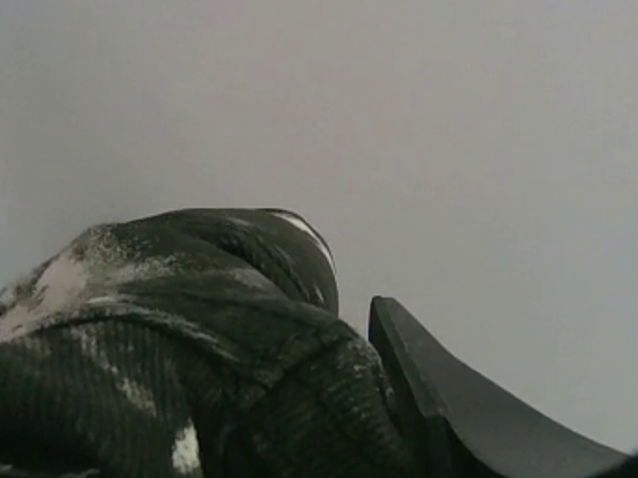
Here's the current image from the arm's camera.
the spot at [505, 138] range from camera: 36.5 cm
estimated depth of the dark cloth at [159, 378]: 8.6 cm
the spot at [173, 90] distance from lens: 44.3 cm
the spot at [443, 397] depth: 9.1 cm
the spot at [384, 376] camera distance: 9.9 cm
